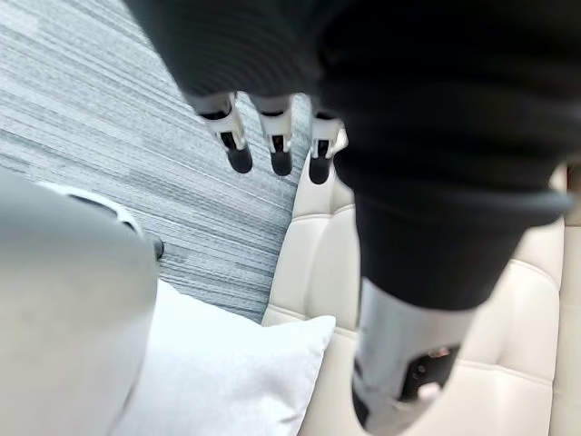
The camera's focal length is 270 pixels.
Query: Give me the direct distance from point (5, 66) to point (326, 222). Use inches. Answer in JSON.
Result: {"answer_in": 23.1}
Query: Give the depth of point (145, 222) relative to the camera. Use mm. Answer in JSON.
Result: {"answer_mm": 527}
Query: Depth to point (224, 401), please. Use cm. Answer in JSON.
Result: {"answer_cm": 30.6}
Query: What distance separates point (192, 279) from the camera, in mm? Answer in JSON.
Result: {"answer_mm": 562}
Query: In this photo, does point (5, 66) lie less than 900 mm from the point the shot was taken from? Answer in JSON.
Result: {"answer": true}
